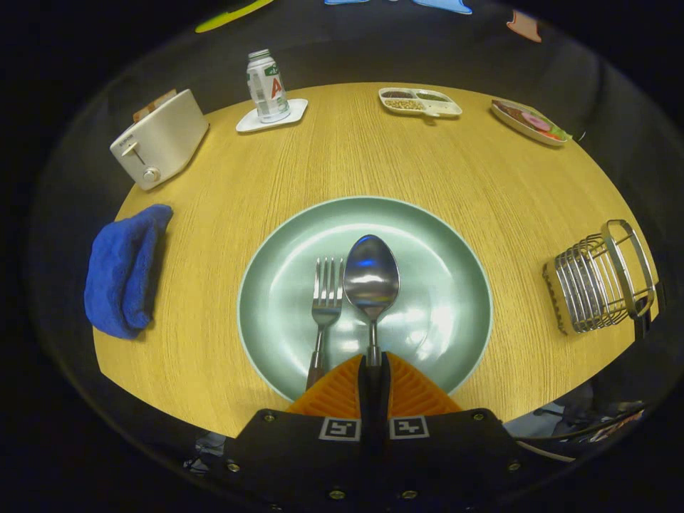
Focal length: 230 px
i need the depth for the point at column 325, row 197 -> approx. 24.1 cm
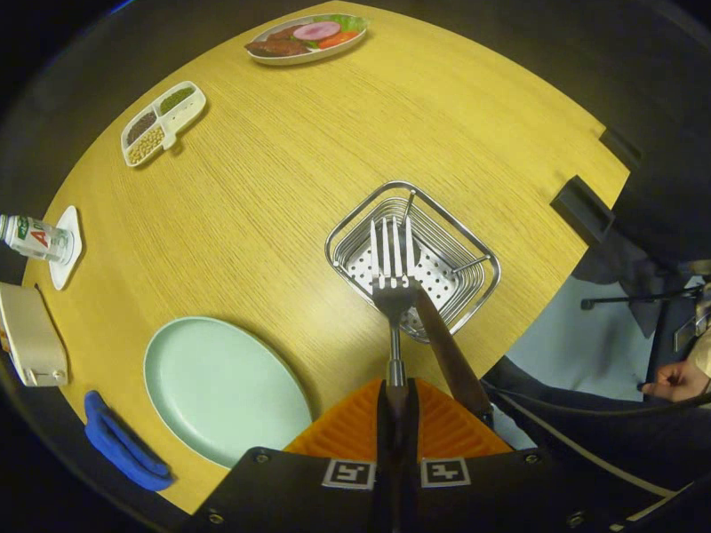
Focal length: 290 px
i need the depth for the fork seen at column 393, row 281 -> approx. 15.4 cm
